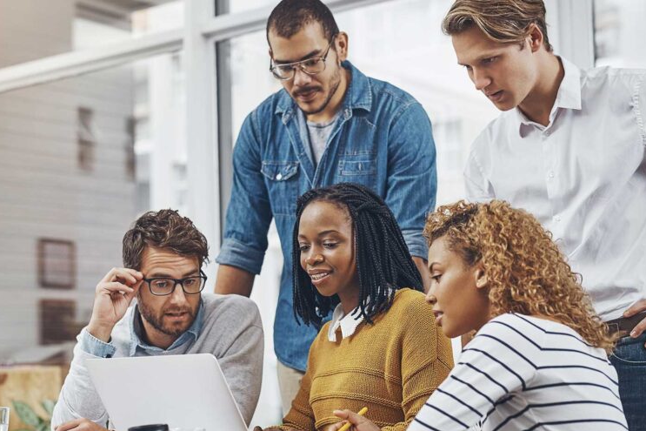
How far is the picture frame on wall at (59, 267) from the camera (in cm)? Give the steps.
Endpoints: (56, 238), (56, 289)
Real size: about 24.2 cm
Size in the image = 289 - 238 = 51 px
Focal length: about 1010 px
Distance = focal length * real size / size in the image = 1010 * 24.2 / 51 = 479.3 cm
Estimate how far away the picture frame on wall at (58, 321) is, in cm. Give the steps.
Endpoints: (58, 298), (58, 343)
Real size: about 21.2 cm
Size in the image = 343 - 298 = 45 px
Distance = focal length * real size / size in the image = 1010 * 21.2 / 45 = 475.8 cm
